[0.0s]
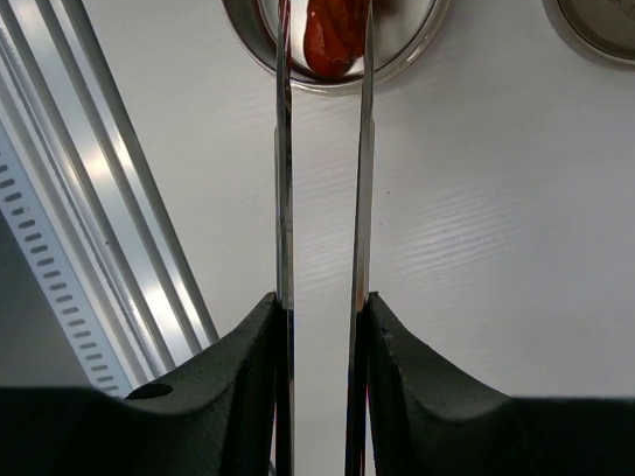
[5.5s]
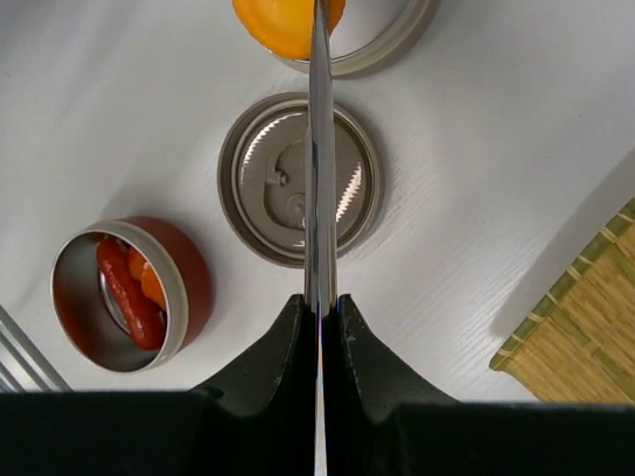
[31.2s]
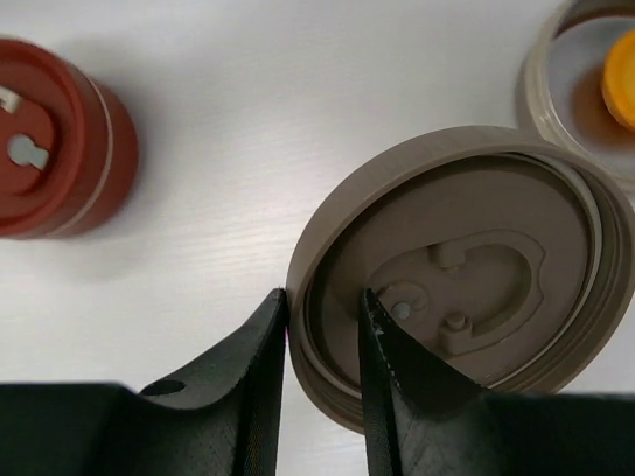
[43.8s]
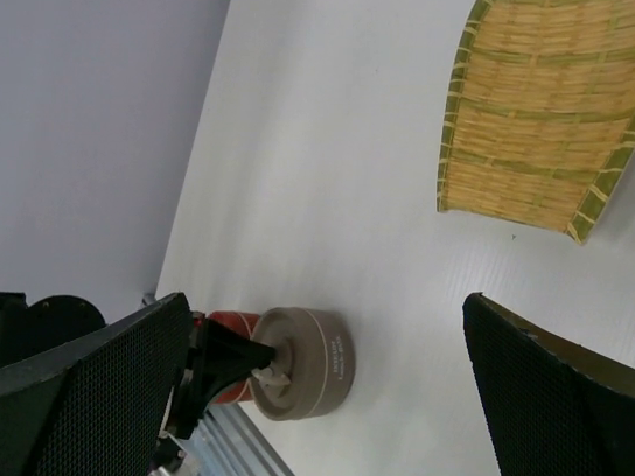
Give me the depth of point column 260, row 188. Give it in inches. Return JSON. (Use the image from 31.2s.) {"estimate_in": 11.9}
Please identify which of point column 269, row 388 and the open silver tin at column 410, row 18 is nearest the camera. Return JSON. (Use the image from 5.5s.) {"estimate": "point column 269, row 388"}
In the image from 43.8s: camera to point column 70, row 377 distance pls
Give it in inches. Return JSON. {"estimate_in": 3.3}
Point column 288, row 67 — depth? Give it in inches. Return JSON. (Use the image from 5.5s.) {"estimate_in": 12.1}
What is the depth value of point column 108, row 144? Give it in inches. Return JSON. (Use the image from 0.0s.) {"estimate_in": 12.8}
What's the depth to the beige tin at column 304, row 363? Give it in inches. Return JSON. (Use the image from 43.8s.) {"estimate_in": 17.6}
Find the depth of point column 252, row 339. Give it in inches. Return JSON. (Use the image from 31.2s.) {"estimate_in": 3.9}
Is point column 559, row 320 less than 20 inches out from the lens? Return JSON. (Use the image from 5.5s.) {"estimate": true}
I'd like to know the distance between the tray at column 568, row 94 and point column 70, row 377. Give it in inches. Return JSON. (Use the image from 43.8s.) {"estimate_in": 14.2}
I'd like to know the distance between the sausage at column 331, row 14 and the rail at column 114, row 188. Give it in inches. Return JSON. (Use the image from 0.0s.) {"estimate_in": 7.9}
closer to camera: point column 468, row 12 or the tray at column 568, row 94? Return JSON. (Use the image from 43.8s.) {"estimate": "tray at column 568, row 94"}
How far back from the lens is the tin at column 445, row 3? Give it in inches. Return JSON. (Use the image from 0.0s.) {"estimate_in": 8.1}
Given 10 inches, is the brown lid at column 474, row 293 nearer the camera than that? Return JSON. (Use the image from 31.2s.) {"estimate": true}
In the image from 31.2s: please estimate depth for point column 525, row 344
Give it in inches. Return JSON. {"estimate_in": 6.5}
